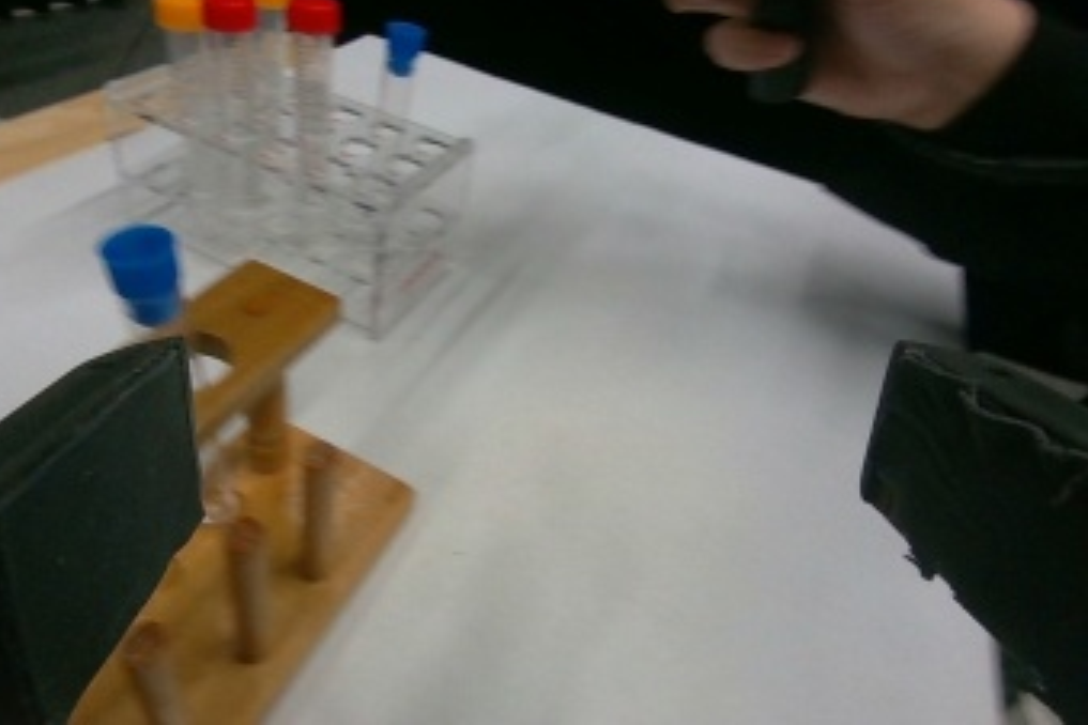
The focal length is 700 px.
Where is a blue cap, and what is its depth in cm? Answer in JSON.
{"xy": [136, 251], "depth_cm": 15.3}
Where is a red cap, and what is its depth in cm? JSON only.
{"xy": [316, 11], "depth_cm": 28.1}
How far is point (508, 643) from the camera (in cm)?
22.5
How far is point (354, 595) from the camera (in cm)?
22.9
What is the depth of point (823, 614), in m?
0.249
